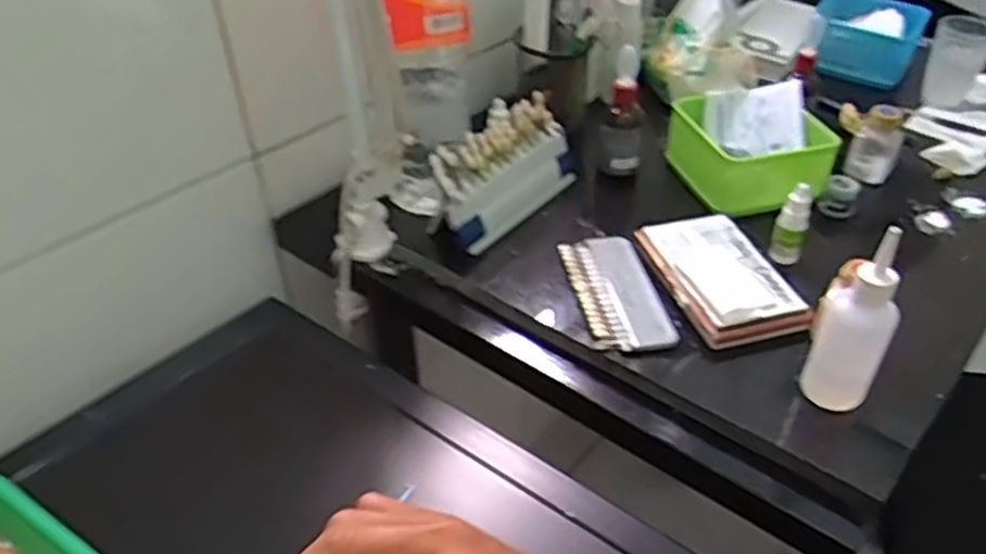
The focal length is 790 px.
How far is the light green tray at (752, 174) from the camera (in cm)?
80.5
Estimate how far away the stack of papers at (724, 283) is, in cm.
67.9
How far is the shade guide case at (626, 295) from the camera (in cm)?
68.0
